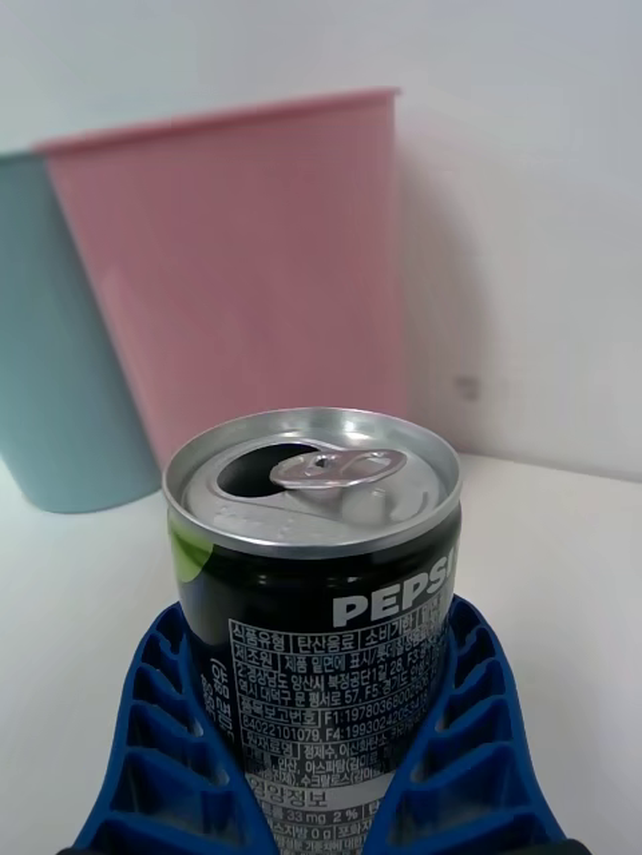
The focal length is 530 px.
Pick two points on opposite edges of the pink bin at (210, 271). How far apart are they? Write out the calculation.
Real size: about 13.7 cm
Opposite edges: (99, 304), (394, 254)
Size in the image = sqrt((394 - 99)^2 + (304 - 254)^2) = 299 px
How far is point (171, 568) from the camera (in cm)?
30.6
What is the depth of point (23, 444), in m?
0.336
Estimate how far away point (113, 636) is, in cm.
26.8
